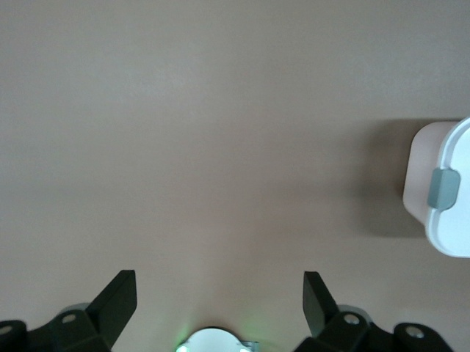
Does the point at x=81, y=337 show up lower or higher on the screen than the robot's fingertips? Lower.
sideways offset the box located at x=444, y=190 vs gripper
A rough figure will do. Right: 33 centimetres.
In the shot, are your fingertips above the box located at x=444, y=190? No.
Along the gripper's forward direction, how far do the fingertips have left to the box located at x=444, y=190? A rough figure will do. About 28 centimetres.
